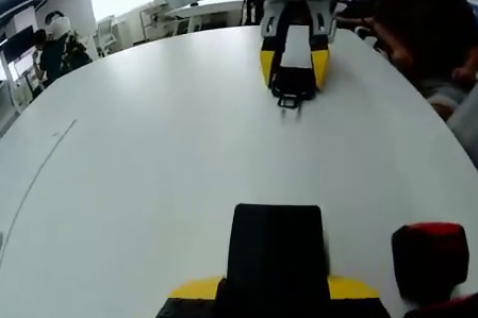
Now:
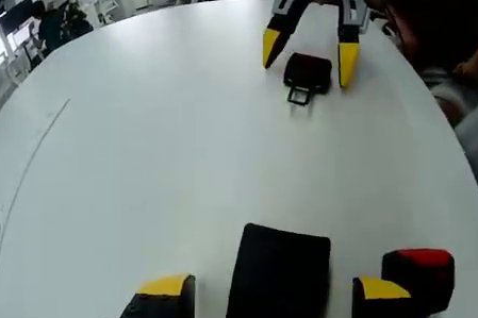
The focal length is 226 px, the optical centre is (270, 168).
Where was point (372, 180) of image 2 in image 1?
[365, 168]
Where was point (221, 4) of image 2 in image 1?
[215, 33]
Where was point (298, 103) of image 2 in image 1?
[287, 107]
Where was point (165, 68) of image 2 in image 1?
[165, 90]
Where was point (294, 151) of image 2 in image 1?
[288, 149]
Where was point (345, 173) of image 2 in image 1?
[338, 164]
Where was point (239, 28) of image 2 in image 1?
[232, 52]
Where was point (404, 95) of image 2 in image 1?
[390, 95]
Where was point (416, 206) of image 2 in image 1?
[412, 188]
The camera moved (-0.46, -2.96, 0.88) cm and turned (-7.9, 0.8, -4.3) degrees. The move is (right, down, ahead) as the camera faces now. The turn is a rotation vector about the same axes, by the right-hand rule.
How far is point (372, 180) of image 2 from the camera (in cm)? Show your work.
Match in image 1: (365, 168)
Lens distortion: too large to triangulate
Estimated depth ≈ 17.7 cm
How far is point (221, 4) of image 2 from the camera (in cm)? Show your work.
Match in image 1: (215, 33)
Lens distortion: too large to triangulate
Estimated depth ≈ 46.5 cm
